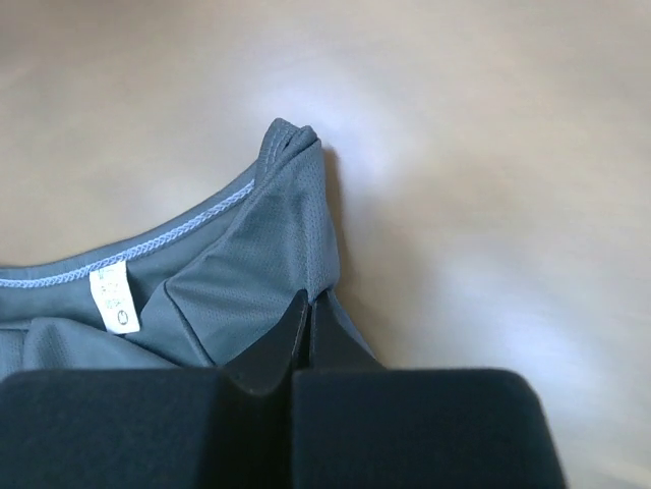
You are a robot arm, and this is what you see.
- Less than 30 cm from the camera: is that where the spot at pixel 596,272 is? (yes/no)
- Yes.
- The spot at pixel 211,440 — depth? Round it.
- 3 cm.
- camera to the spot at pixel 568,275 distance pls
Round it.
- 15 cm.
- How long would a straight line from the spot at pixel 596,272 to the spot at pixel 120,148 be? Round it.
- 20 cm.
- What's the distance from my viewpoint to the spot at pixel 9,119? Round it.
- 18 cm.
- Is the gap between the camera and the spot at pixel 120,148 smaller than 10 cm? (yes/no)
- No.
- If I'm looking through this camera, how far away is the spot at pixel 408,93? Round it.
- 15 cm.
